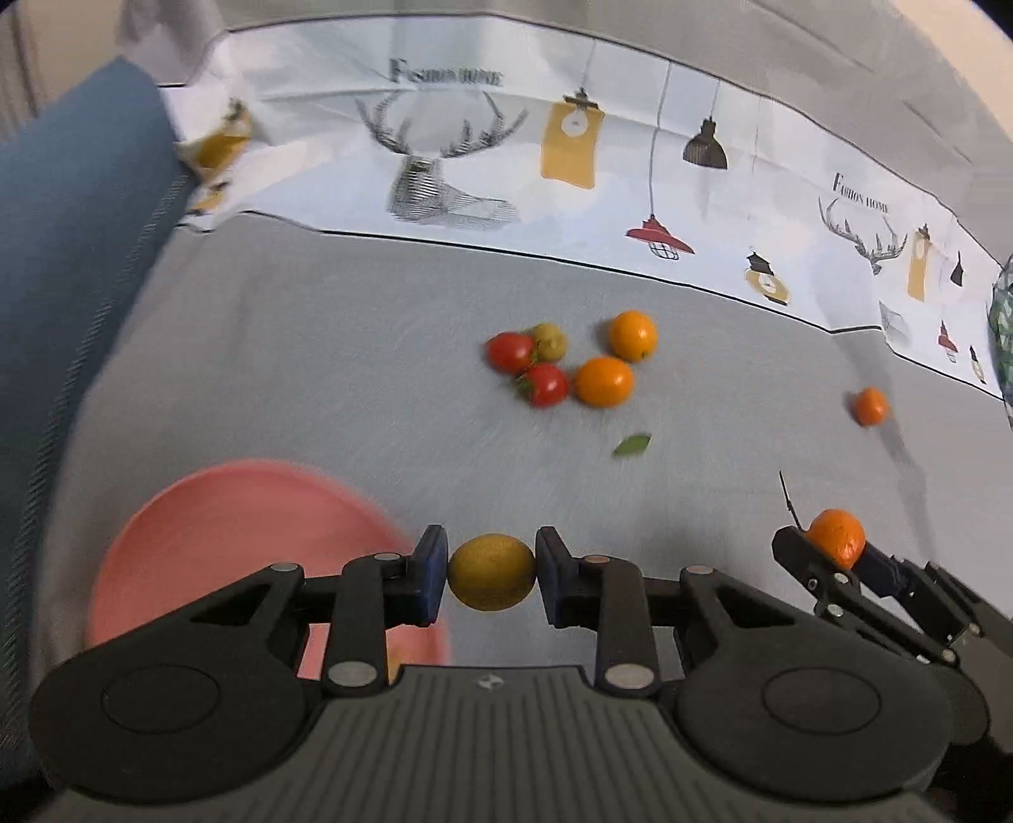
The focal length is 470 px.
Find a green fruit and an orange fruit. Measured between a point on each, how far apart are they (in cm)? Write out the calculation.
Green fruit: pixel (550, 341), depth: about 33.1 cm
Orange fruit: pixel (603, 381), depth: about 31.5 cm
Offset across the image: about 4.5 cm
Depth offset = 33.1 - 31.5 = 1.6 cm
Total distance = sqrt(offset across the image^2 + depth offset^2) = sqrt(4.5^2 + 1.6^2) = 4.8 cm
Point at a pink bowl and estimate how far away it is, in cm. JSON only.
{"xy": [237, 518], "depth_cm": 23.1}
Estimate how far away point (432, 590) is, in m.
0.105
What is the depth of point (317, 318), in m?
0.325
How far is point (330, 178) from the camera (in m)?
0.398
